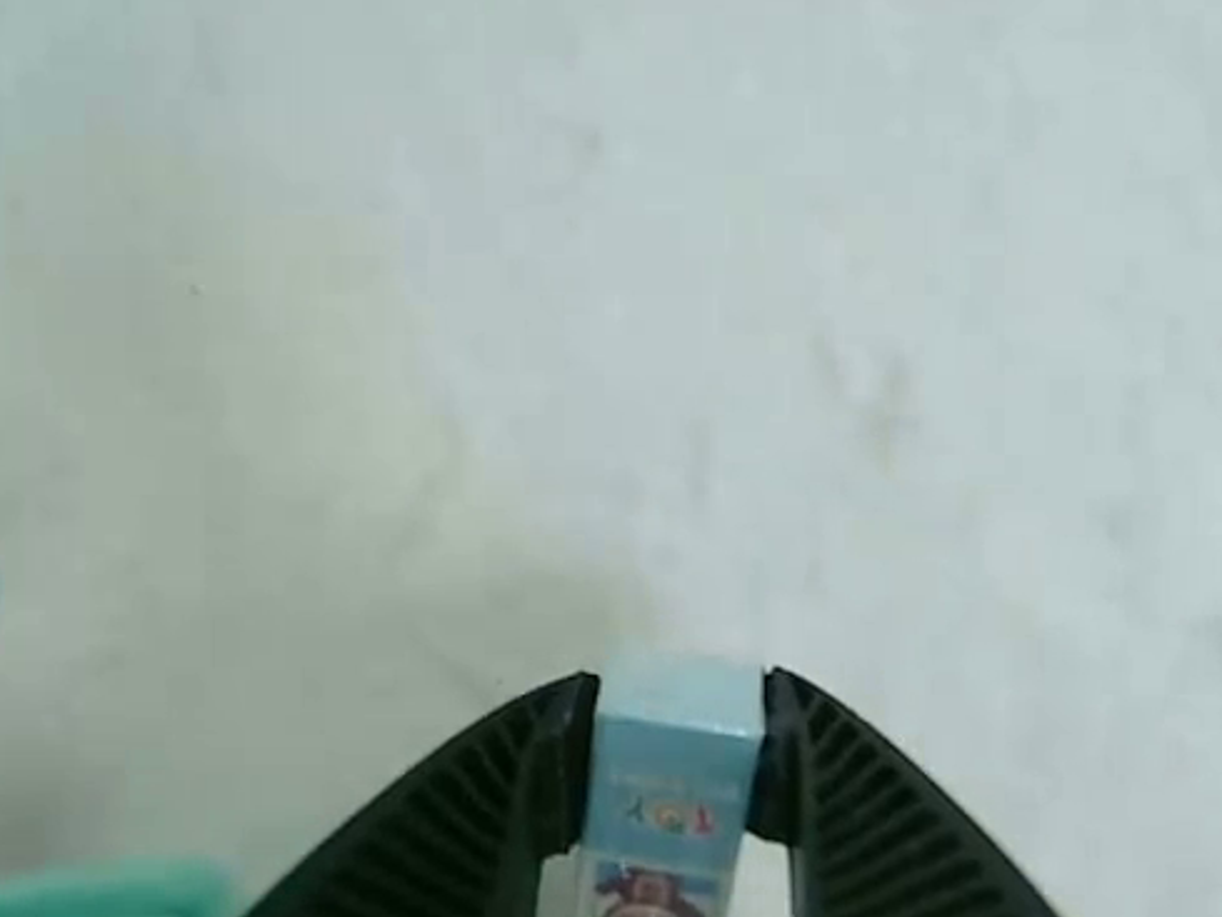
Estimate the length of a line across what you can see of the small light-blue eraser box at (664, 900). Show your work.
Real size ≈ 1.7 cm
Opposite edges: (577, 889), (725, 909)
Size in pixels = √((725 - 577)² + (909 - 889)²) = 149 px
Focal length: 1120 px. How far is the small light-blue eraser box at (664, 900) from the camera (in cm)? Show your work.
Distance = focal length · real size / size in pixels = 1120 · 1.7 / 149 = 12.8 cm
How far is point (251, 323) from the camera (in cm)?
19.3
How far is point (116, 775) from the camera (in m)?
0.190
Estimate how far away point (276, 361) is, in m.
0.192
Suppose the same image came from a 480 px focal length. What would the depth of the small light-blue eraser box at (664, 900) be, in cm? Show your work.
Distance = focal length · real size / size in pixels = 480 · 1.7 / 149 = 5.5 cm
